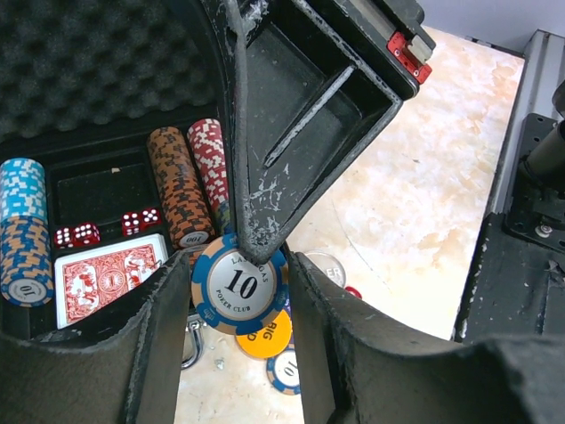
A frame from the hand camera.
fingers to the chip near [283, 374] how far
=> 0.204 meters
